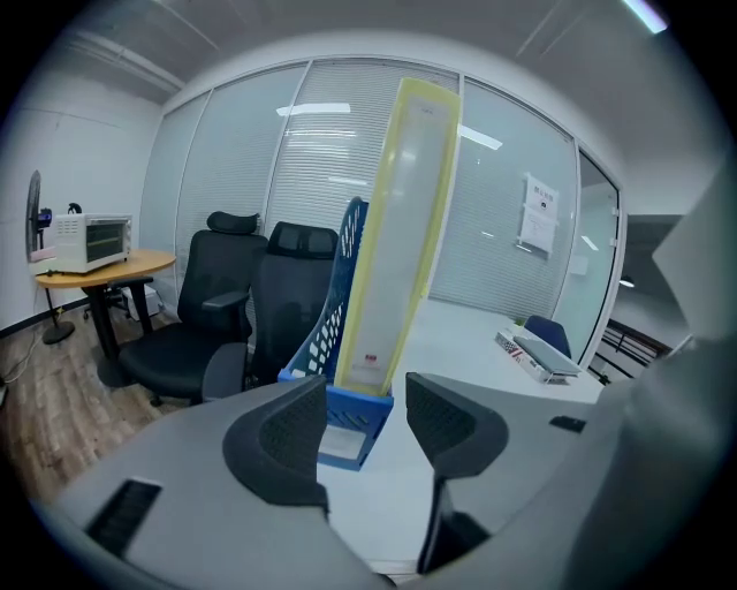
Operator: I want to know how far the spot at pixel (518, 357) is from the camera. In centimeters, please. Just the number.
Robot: 41.4
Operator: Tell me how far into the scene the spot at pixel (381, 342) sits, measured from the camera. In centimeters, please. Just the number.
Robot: 9.9
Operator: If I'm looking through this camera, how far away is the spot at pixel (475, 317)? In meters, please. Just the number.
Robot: 0.792
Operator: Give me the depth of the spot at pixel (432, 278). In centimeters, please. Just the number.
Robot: 96.8
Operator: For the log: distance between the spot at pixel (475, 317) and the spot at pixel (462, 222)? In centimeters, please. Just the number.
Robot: 54.0
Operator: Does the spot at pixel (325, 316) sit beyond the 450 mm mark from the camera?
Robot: no
